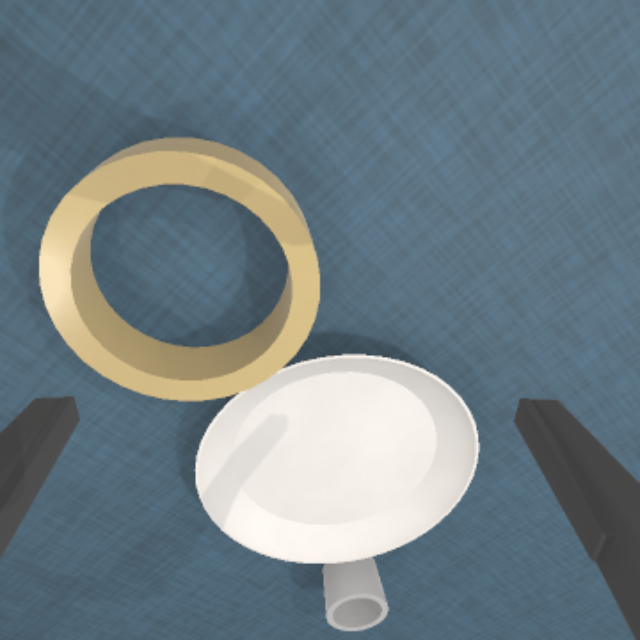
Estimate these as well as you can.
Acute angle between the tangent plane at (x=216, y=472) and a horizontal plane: 36°
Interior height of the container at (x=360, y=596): 0.021 metres
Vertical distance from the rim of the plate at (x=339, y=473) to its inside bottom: 0.012 metres
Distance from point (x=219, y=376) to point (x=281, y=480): 0.087 metres
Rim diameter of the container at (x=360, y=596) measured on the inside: 0.027 metres
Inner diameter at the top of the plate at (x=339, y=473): 0.132 metres
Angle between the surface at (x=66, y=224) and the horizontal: 0°
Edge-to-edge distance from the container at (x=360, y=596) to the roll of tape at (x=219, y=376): 0.145 metres
